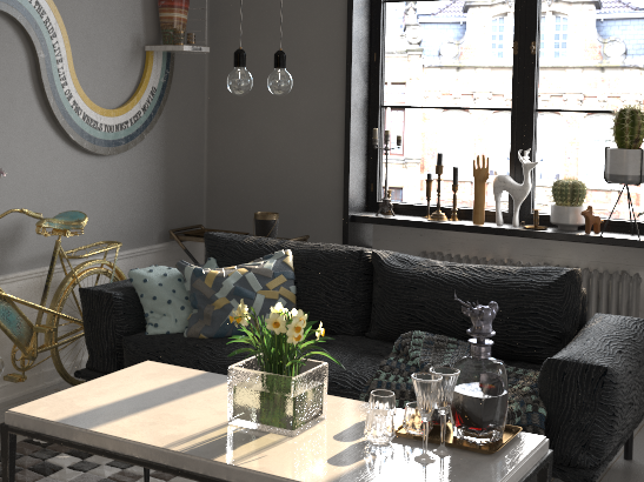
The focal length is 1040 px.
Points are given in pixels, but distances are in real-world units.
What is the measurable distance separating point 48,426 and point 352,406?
36.5 inches

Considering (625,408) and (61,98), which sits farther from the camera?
(61,98)

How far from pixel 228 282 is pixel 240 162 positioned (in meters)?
1.69

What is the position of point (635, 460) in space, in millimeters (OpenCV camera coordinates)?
(1263, 883, 4444)

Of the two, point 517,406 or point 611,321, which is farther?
point 611,321

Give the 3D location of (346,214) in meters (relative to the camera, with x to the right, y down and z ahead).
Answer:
(0.13, -0.15, 5.78)

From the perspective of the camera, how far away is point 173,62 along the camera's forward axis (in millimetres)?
5780

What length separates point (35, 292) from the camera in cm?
502

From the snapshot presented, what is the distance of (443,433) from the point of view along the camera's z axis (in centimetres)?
292

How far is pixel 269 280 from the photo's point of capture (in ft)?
15.1

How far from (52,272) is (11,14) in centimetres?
121

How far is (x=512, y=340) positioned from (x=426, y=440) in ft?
4.90

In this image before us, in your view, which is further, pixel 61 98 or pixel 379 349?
pixel 61 98

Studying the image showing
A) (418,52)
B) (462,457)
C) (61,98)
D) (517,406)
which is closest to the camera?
(462,457)

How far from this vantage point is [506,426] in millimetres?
3128

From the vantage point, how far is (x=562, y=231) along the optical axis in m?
5.36

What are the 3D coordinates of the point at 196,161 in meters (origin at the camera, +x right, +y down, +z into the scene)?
(-0.75, -0.47, 6.14)

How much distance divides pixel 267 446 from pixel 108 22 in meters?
3.08

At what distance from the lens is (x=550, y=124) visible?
36446 millimetres

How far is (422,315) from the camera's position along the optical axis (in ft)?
14.5

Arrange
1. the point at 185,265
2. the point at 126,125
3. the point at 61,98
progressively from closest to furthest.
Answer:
the point at 185,265 → the point at 61,98 → the point at 126,125

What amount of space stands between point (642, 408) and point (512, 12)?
111 ft

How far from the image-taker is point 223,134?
6.14 metres
